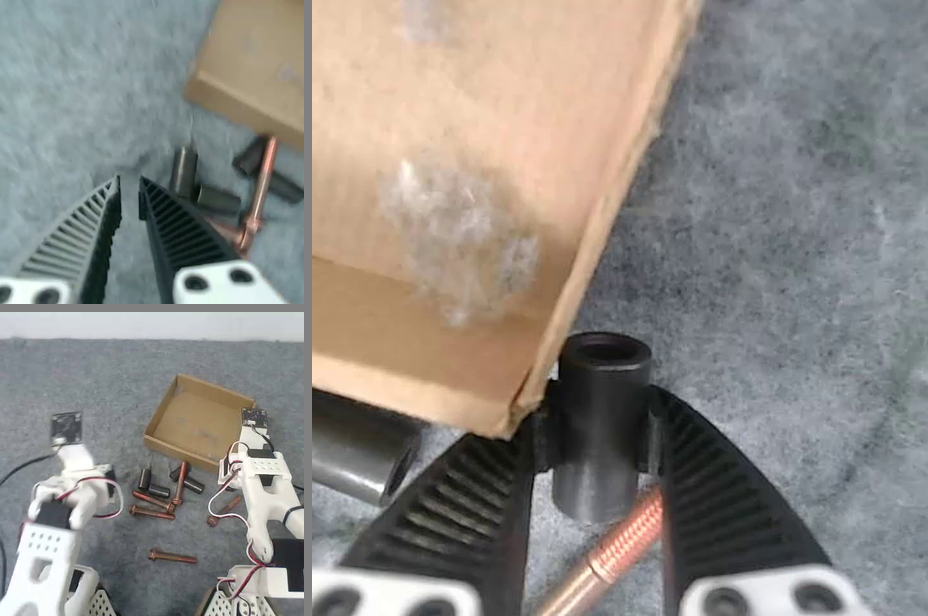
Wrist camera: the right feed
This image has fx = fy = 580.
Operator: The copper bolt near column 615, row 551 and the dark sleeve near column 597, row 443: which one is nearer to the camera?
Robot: The dark sleeve.
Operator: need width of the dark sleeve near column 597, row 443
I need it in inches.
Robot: 0.8 inches.
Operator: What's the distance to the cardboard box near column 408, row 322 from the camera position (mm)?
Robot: 104 millimetres.
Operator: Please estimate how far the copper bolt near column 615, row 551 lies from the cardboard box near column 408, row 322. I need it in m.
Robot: 0.071 metres.
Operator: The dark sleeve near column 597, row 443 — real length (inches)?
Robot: 1.5 inches.
